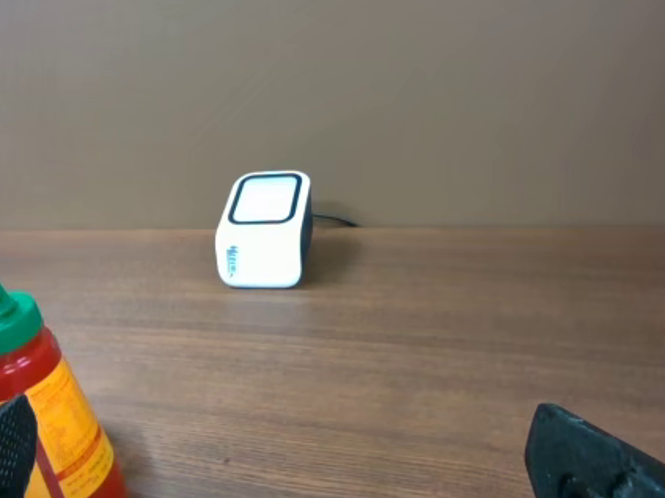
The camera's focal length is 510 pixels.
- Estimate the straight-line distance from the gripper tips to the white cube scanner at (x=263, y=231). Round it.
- Around 42cm to the white cube scanner at (x=263, y=231).
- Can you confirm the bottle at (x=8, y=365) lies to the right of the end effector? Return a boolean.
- False
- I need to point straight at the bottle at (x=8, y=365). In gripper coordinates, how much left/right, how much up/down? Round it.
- It's 12cm to the left and 7cm down in the gripper's frame.
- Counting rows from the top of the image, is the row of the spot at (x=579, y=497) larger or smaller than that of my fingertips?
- The row number is larger for the spot at (x=579, y=497).
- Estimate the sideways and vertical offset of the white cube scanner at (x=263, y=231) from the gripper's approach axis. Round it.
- It's 2cm to the left and 13cm down.
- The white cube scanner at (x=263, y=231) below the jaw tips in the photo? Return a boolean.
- False.
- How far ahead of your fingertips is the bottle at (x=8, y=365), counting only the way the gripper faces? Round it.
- Roughly 10cm ahead of the tips.
